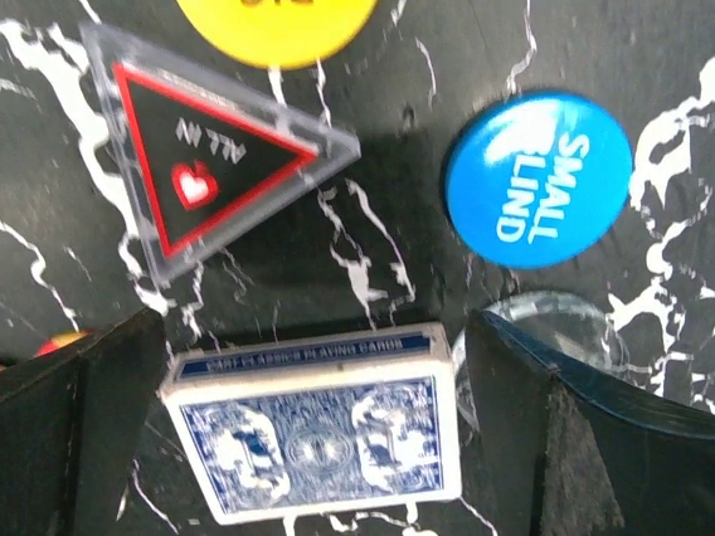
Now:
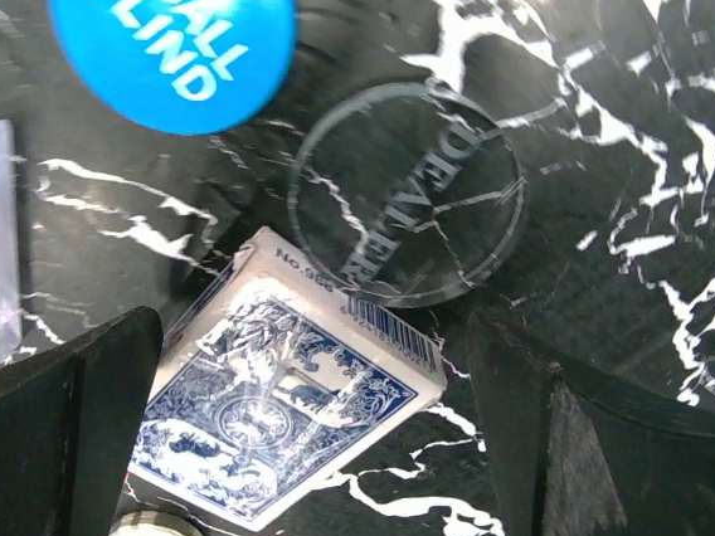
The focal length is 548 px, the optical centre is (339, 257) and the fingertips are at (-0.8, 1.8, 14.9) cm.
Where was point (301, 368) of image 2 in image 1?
[395, 435]
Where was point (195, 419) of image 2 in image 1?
[281, 425]
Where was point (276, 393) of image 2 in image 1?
[359, 440]
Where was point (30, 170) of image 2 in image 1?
[335, 179]
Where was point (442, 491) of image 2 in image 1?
out of view
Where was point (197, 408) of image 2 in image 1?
[293, 419]
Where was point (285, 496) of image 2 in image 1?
[273, 509]
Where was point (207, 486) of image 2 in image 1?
[225, 473]
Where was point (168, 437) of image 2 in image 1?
[243, 425]
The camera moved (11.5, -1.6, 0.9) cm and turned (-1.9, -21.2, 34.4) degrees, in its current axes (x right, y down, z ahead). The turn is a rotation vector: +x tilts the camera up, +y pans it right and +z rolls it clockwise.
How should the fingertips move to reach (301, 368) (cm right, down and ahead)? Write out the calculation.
Match in image 1: (395, 435)
Lens distortion: small
With the camera's turn undone = (395, 435) rotated by (1.9, 21.2, -34.4) degrees = (709, 304)
Shift in x = 709 − 301 = 408 px
Pixels from centre = 709 − 339 = 370 px
Depth = (focal length × move right − pixels from centre × move ahead) / shift = (548 × 11.5 − 370 × 0.9) / 408 = (6302 − 333) / 408 = 5969 / 408 = 14.6 cm
Right of the camera = (x − centre x) × depth / focal length = (301 − 339) × 14.6 / 548 = -1.0 cm
Down from the camera = (y − centre y) × depth / focal length = (368 − 257) × 14.6 / 548 = 3.0 cm
From the fingertips = (right, down, depth) − fingertips = (-1.0, 3.0, 14.6) − (-0.8, 1.8, 14.9) = (-0.2, 1.2, -0.3) cm
Is that point where the fingertips would close? yes
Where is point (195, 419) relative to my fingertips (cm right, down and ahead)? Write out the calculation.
Match in image 1: (281, 425)
Lens distortion: small
With the camera's turn undone = (281, 425) rotated by (1.9, 21.2, -34.4) degrees = (582, 358)
Shift in x = 582 − 195 = 387 px
Pixels from centre = 582 − 339 = 243 px
Depth = (focal length × move right − pixels from centre × move ahead) / shift = (548 × 11.5 − 243 × 0.9) / 387 = (6302 − 218.7) / 387 = 6083.3 / 387 = 15.7 cm
Right of the camera = (x − centre x) × depth / focal length = (195 − 339) × 15.7 / 548 = -4.1 cm
Down from the camera = (y − centre y) × depth / focal length = (419 − 257) × 15.7 / 548 = 4.6 cm
From the fingertips = (right, down, depth) − fingertips = (-4.1, 4.6, 15.7) − (-0.8, 1.8, 14.9) = (-3.3, 2.8, 0.8) cm
Is that point where the fingertips would close? no
